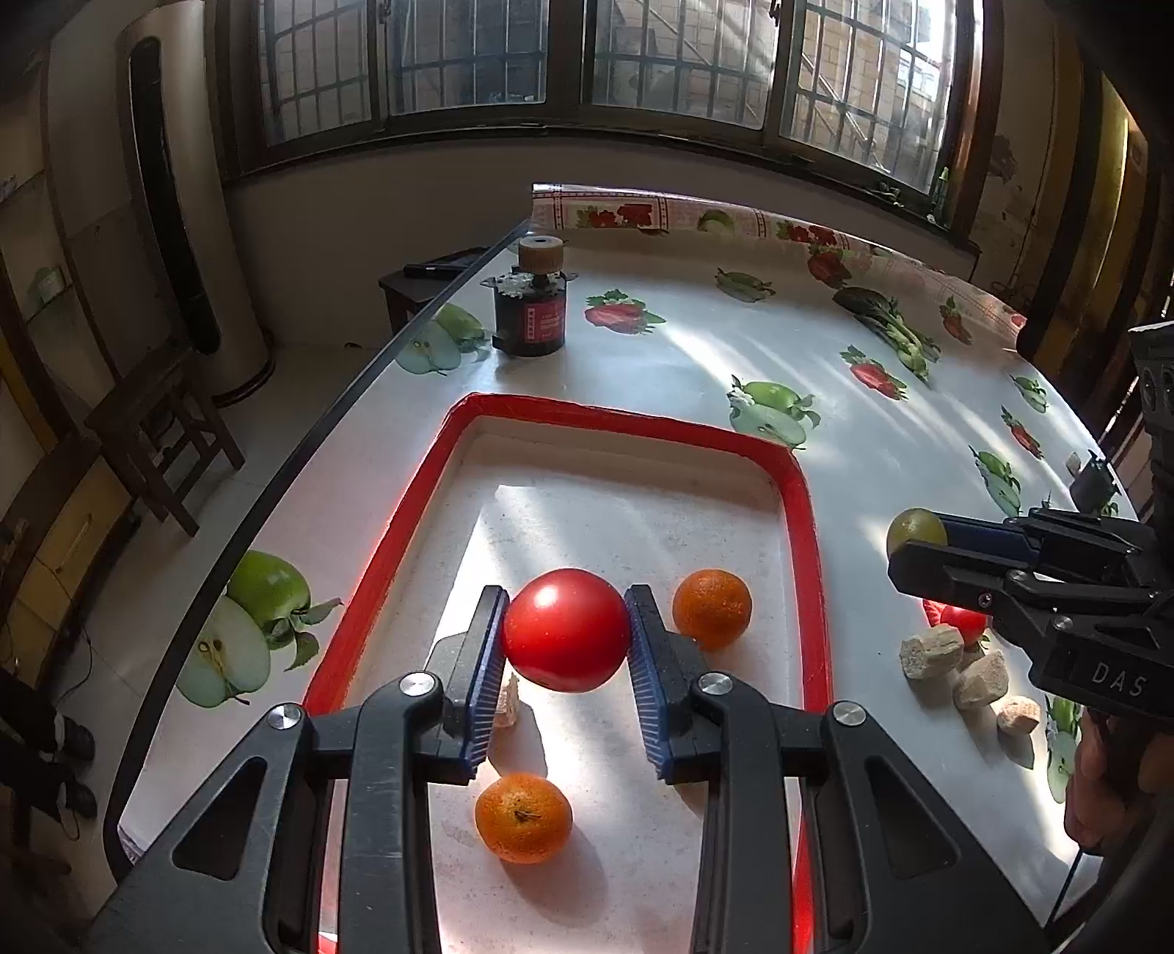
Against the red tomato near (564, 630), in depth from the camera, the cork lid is farther.
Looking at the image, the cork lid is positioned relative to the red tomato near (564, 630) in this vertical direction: up.
